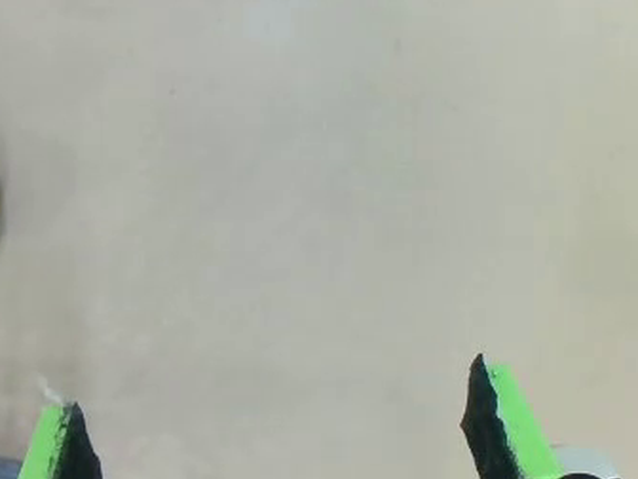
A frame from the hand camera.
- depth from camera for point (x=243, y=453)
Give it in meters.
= 0.284
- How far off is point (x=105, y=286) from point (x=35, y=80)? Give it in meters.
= 0.097
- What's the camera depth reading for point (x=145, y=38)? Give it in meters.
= 0.285
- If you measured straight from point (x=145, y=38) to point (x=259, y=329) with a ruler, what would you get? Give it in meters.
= 0.135
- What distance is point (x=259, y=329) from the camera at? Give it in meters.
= 0.285
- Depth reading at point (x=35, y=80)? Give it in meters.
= 0.284
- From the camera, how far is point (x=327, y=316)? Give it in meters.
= 0.286
